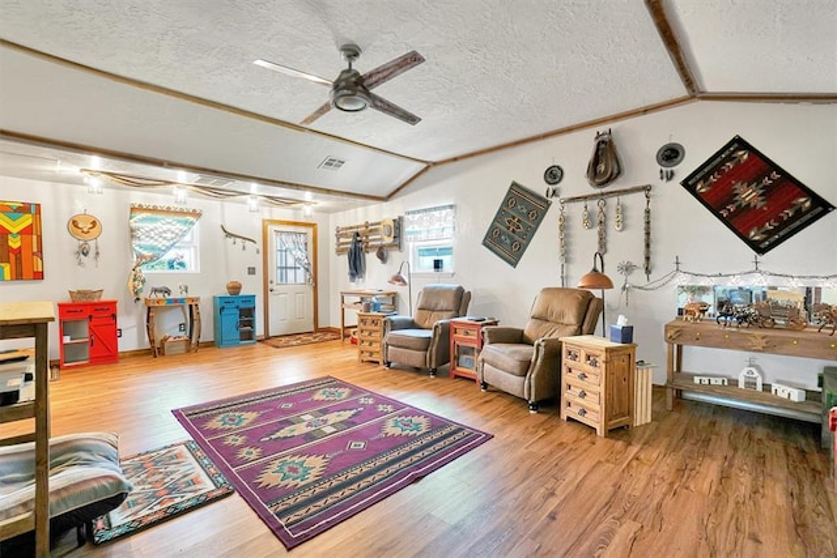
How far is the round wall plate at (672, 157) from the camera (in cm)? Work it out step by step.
Endpoints: (655, 155), (685, 155)
Real span ≈ 28.1 cm
Span in pixels = 685 - 655 = 30 px
Focal length ≈ 390 px
Depth = focal length * real span / span in pixels = 390 * 28.1 / 30 = 365.3 cm
